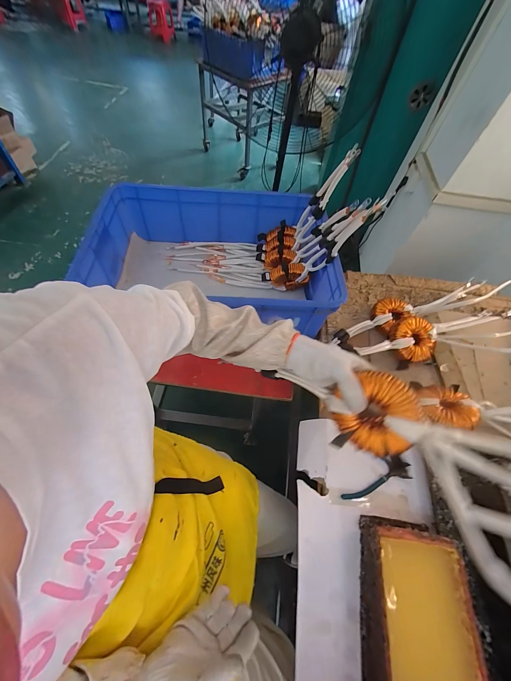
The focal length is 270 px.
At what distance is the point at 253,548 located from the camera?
49.1 centimetres

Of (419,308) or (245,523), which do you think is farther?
(419,308)

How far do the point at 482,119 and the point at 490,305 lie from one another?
78.2 cm

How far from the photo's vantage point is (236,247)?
916 millimetres

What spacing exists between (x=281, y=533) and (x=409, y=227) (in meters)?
1.538

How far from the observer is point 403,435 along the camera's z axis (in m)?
0.337

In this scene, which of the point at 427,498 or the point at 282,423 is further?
the point at 282,423

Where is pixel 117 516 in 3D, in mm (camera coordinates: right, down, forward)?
(-120, 152, 228)

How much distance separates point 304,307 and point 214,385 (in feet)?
0.965

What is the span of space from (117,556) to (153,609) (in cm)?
25.3

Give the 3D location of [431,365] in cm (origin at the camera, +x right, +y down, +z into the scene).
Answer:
(44.1, 6.0, 68.7)

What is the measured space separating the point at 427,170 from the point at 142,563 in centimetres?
167.8

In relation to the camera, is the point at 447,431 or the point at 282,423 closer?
the point at 447,431

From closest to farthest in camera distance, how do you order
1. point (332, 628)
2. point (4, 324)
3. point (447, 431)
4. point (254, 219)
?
1. point (4, 324)
2. point (447, 431)
3. point (332, 628)
4. point (254, 219)

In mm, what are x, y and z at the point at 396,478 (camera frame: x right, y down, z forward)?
(270, 265, 525)

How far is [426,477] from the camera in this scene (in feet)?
1.740

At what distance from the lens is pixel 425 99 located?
131.4 cm

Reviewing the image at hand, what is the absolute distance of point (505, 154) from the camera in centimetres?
92.5

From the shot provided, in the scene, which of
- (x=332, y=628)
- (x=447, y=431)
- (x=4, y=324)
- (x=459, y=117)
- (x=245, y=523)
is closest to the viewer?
(x=4, y=324)

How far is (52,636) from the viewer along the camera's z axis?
0.640 ft

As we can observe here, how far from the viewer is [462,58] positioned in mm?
1043

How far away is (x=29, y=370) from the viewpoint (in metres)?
0.160

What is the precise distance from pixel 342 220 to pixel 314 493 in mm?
599
